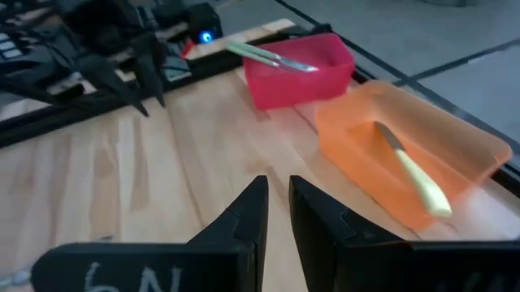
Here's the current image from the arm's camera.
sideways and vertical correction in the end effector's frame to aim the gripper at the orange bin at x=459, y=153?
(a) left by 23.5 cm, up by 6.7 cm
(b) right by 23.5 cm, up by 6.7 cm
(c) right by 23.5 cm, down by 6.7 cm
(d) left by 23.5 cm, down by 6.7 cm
c
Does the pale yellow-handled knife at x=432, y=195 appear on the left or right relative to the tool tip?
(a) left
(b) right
b
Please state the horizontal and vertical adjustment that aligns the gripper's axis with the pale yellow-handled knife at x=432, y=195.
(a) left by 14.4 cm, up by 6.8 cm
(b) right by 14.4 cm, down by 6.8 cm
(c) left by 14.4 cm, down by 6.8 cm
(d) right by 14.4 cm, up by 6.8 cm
b
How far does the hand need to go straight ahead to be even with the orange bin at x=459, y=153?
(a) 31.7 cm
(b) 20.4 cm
b
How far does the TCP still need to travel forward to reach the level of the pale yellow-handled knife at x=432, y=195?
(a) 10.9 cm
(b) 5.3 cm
a
